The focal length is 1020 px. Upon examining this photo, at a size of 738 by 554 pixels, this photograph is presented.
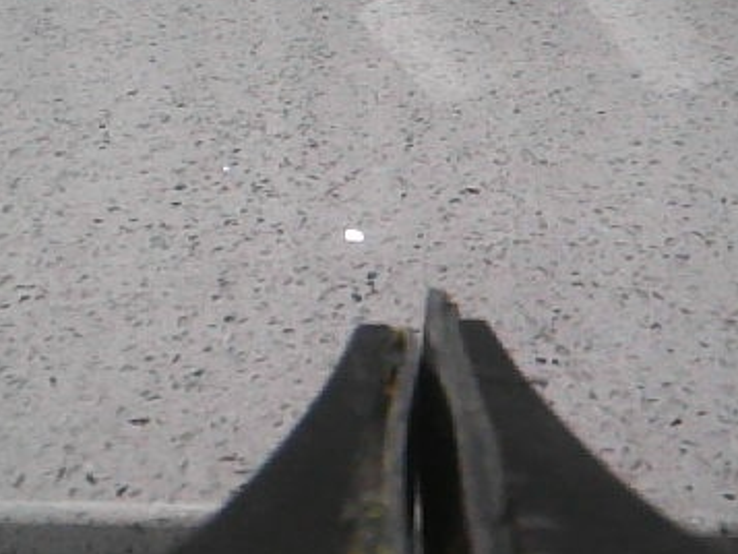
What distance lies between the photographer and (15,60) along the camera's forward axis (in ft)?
1.010

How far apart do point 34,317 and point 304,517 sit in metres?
0.153

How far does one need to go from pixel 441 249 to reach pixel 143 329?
2.62 inches

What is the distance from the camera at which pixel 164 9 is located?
338mm

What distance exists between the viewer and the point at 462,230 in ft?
0.773

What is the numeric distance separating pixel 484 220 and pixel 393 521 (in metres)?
0.168

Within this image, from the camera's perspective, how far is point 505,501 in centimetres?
7.7

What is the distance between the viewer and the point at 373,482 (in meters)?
0.080

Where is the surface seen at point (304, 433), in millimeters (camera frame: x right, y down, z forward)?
(-5, 13, 89)

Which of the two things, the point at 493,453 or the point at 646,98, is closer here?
the point at 493,453

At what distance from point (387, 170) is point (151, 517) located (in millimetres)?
112

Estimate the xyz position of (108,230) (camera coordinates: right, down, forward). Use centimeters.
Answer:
(-6.0, -1.1, 23.8)

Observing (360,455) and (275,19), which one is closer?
(360,455)

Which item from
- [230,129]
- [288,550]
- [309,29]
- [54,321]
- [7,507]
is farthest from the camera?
[309,29]

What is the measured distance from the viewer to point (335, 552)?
0.228 feet

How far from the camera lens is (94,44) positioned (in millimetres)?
317

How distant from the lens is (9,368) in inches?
7.97

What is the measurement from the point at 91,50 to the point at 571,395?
0.196 metres

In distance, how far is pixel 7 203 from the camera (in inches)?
9.74

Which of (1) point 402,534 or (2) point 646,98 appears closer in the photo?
(1) point 402,534

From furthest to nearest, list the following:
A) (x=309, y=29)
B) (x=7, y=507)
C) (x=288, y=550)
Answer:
1. (x=309, y=29)
2. (x=7, y=507)
3. (x=288, y=550)

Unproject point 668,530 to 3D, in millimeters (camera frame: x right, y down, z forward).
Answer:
(21, 17, 72)

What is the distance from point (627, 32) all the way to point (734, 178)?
0.090m
